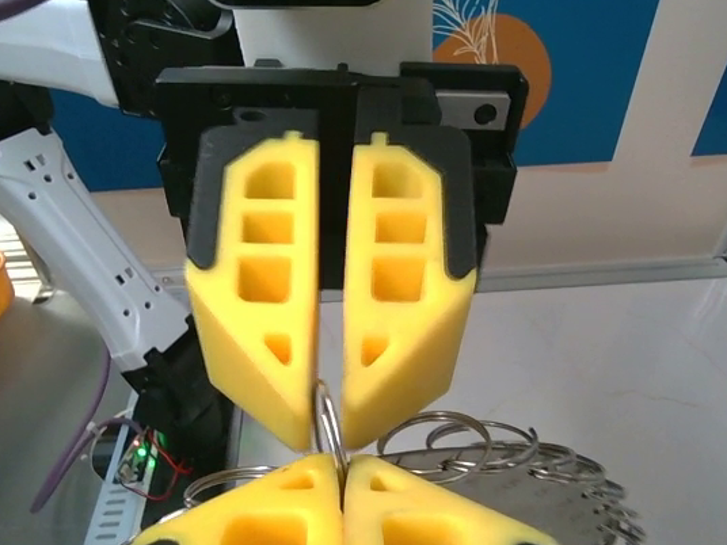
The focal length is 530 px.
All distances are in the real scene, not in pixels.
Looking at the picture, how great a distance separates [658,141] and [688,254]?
0.739 ft

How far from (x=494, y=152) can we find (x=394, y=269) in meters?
0.069

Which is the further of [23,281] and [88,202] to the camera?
[23,281]

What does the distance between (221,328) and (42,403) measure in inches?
23.29

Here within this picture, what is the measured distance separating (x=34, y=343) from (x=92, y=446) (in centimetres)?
19.9

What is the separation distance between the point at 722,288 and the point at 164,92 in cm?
80.1

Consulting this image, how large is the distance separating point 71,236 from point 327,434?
14.32 inches

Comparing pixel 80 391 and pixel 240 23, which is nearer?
pixel 240 23

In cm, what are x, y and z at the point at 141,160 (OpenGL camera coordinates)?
(-28.5, 14.4, -67.5)

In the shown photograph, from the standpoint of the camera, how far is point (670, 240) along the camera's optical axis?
0.837m

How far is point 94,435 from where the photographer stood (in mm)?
529

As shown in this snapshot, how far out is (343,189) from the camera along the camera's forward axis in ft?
0.488

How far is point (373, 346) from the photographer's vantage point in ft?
0.316

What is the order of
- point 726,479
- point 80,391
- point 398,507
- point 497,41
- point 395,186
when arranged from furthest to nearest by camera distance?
point 497,41, point 80,391, point 726,479, point 395,186, point 398,507

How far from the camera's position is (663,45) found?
2.134 ft

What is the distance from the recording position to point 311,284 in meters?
0.100

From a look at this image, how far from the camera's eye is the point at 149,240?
29.33 inches

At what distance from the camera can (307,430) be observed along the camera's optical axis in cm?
9.0

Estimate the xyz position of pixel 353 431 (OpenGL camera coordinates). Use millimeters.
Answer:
(-2, -28, -92)

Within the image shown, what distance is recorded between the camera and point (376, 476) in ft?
0.268

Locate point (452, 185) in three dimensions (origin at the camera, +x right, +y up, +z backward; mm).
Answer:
(18, 18, -113)

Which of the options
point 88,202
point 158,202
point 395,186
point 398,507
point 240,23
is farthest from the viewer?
point 158,202
